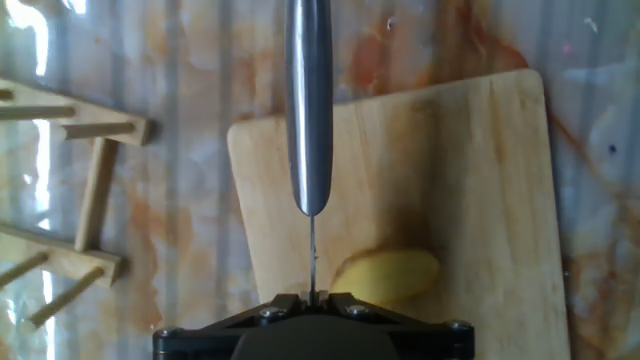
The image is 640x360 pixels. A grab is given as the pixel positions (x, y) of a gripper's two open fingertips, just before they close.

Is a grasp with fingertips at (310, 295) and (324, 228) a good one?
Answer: No

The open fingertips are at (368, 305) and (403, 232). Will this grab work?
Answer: Yes

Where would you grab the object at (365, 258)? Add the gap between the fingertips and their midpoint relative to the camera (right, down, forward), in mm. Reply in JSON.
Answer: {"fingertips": [[367, 233], [414, 311]], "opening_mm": 71, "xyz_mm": [52, 74, 343]}

